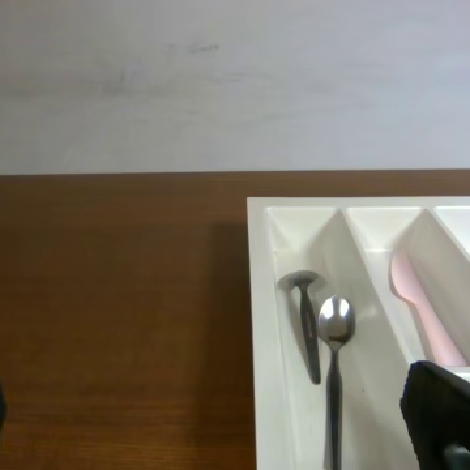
**Give me the fingertip distance to the white plastic utensil handle. (Unit: millimetres) Answer in JSON.**
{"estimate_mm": 285}

**how far is the tray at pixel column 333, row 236 off the gripper centerline, left or right? (Unit: millimetres) Answer in JSON. Positive means left.**
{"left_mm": -122}

